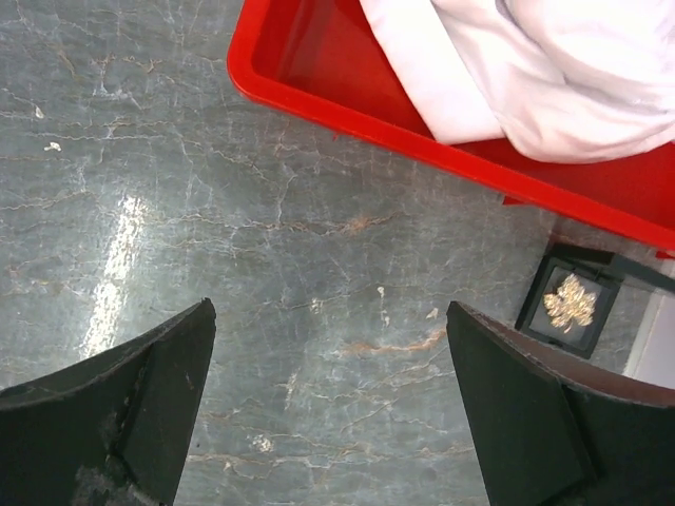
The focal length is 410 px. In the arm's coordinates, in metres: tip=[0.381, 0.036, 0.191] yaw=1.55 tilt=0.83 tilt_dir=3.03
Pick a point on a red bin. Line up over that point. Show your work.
Red bin: pixel (348, 111)
Where the gripper would land: (309, 272)
Offset right in the picture ≈ 0.021 m
Offset up in the picture ≈ 0.101 m
Picture right, in the arm's axes = (cos(yaw), sin(yaw)) = (cos(1.55), sin(1.55)) = (0.021, 1.000)
Picture up, in the arm's axes = (-sin(yaw), cos(yaw)) = (-1.000, 0.021)
Move = offset right × picture right + offset up × picture up = 0.021 × (0.021, 1.000) + 0.101 × (-1.000, 0.021) = (-0.101, 0.023) m
Goal = tip + move = (0.381, 0.036) + (-0.101, 0.023) = (0.280, 0.059) m
Length of the move = √((-0.101)² + 0.023²) = 0.104 m
Already lined up (within 0.02 m)? 0.104 ≥ 0.02, so no
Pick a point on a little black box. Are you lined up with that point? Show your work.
Little black box: pixel (535, 303)
Where the gripper would land: (309, 272)
Offset right in the picture ≈ 0.187 m
Offset up in the picture ≈ -0.028 m
Picture right, in the arm's axes = (cos(yaw), sin(yaw)) = (cos(1.55), sin(1.55)) = (0.021, 1.000)
Picture up, in the arm's axes = (-sin(yaw), cos(yaw)) = (-1.000, 0.021)
Move = offset right × picture right + offset up × picture up = 0.187 × (0.021, 1.000) + (-0.028) × (-1.000, 0.021) = (0.032, 0.186) m
Goal = tip + move = (0.381, 0.036) + (0.032, 0.186) = (0.413, 0.222) m
Length of the move = √(0.032² + 0.186²) = 0.189 m
Lined up (within 0.02 m)? 0.189 ≥ 0.02, so no
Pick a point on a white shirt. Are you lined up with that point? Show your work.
White shirt: pixel (548, 74)
Where the gripper would land: (309, 272)
Offset right in the picture ≈ 0.169 m
Offset up in the picture ≈ 0.142 m
Picture right, in the arm's axes = (cos(yaw), sin(yaw)) = (cos(1.55), sin(1.55)) = (0.021, 1.000)
Picture up, in the arm's axes = (-sin(yaw), cos(yaw)) = (-1.000, 0.021)
Move = offset right × picture right + offset up × picture up = 0.169 × (0.021, 1.000) + 0.142 × (-1.000, 0.021) = (-0.138, 0.172) m
Goal = tip + move = (0.381, 0.036) + (-0.138, 0.172) = (0.243, 0.208) m
Length of the move = √((-0.138)² + 0.172²) = 0.221 m
Lined up (within 0.02 m)? 0.221 ≥ 0.02, so no
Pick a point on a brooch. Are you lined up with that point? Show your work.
Brooch: pixel (570, 303)
Where the gripper would land: (309, 272)
Offset right in the picture ≈ 0.214 m
Offset up in the picture ≈ -0.028 m
Picture right, in the arm's axes = (cos(yaw), sin(yaw)) = (cos(1.55), sin(1.55)) = (0.021, 1.000)
Picture up, in the arm's axes = (-sin(yaw), cos(yaw)) = (-1.000, 0.021)
Move = offset right × picture right + offset up × picture up = 0.214 × (0.021, 1.000) + (-0.028) × (-1.000, 0.021) = (0.032, 0.213) m
Goal = tip + move = (0.381, 0.036) + (0.032, 0.213) = (0.413, 0.249) m
Length of the move = √(0.032² + 0.213²) = 0.215 m
Lined up (within 0.02 m)? 0.215 ≥ 0.02, so no
